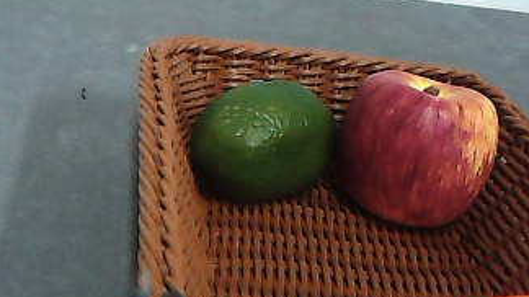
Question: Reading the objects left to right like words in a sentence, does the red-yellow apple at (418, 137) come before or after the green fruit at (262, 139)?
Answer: after

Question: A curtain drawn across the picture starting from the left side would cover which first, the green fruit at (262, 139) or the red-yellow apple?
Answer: the green fruit

